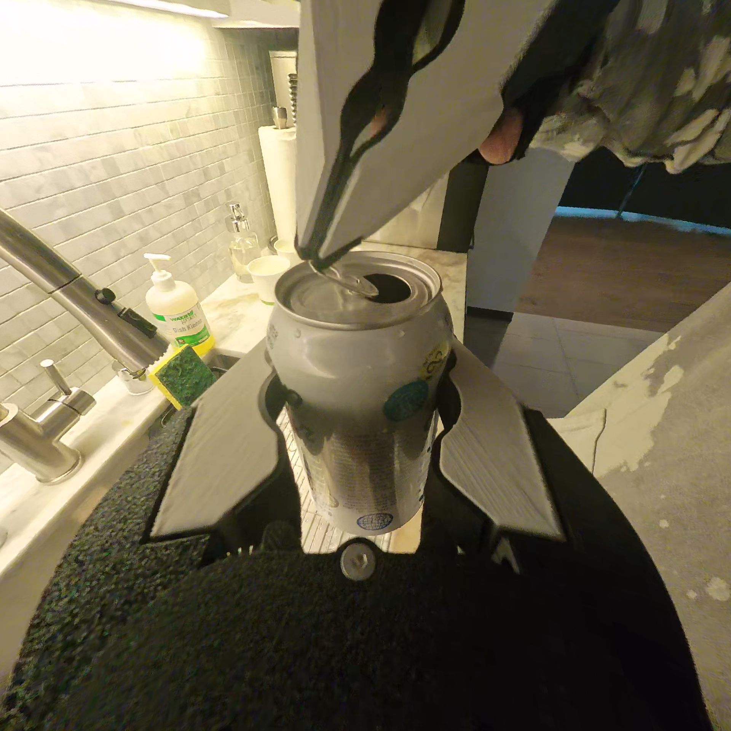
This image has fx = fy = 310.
Distance from pixel 711,291 to pixel 463,522 (inches)?
145.5in.
Please identify which of pixel 490,211 and pixel 222,280 is nearest the camera.
Pixel 222,280.
Order pixel 463,522 and pixel 429,656 by distance to the camera: which is closest?
Pixel 429,656.
How far away does pixel 514,268 sit from the point where this was shot (inches)?
75.4in.
How much more remote from the camera is pixel 711,291 than pixel 479,382 (inches)?
92.7in.
distance pixel 479,382 and pixel 514,268
I need it in inches.
83.2in.
Distance, pixel 429,656 to pixel 490,211 (inches)?
79.9in.
